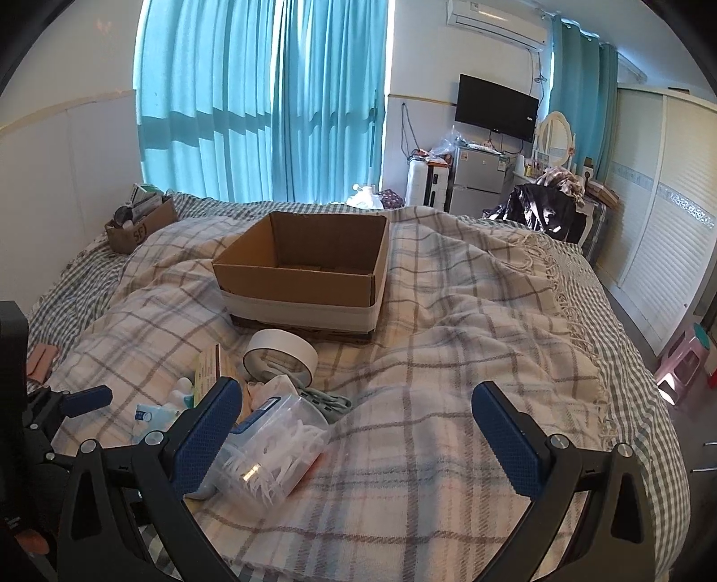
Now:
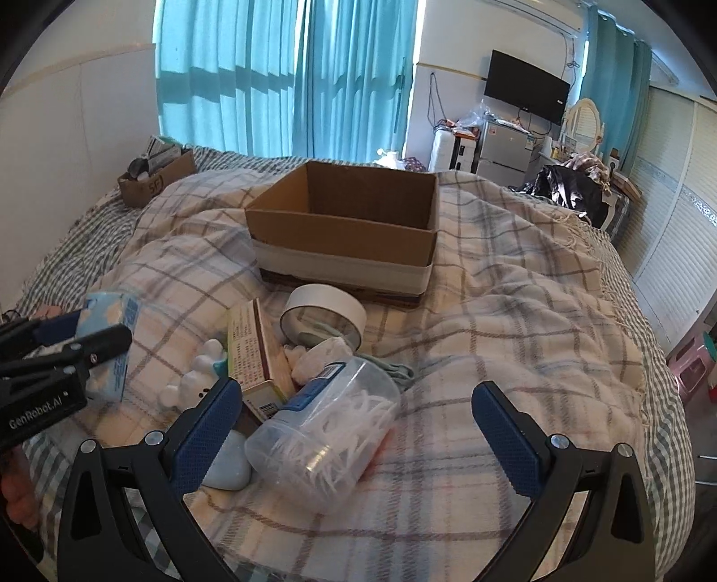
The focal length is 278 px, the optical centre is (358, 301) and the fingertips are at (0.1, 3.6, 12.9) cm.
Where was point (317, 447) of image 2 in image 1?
[253, 465]
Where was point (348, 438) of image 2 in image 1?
[280, 459]
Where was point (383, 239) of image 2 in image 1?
[328, 285]
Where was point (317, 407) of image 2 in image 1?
[256, 433]
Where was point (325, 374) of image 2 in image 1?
[264, 406]
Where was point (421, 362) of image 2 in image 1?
[360, 393]
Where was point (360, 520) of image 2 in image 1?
[290, 520]
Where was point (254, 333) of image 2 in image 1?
[214, 373]
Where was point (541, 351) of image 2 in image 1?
[476, 377]
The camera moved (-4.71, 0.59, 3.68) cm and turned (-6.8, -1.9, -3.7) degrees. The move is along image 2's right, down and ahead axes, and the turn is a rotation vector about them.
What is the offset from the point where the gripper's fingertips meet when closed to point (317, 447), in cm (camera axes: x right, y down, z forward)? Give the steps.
Match in image 1: (253, 465)
Lens distortion: too large to triangulate
Depth: about 12.8 cm
Right of the camera: about -2.1 cm
Down from the camera: about 7.5 cm
Offset = (right, down, depth) - fingertips = (-2.1, 7.5, 12.8) - (0.1, 3.6, 12.9) = (-2.2, 3.9, -0.1) cm
Is that point where the fingertips would close? no
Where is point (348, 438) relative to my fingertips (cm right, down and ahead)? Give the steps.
Match in image 1: (280, 459)
Lens distortion: too large to triangulate
Depth: about 14.1 cm
Right of the camera: about -0.6 cm
Down from the camera: about 7.7 cm
Offset = (right, down, depth) - fingertips = (-0.6, 7.7, 14.1) - (0.1, 3.6, 12.9) = (-0.7, 4.1, 1.2) cm
Is that point where the fingertips would close? no
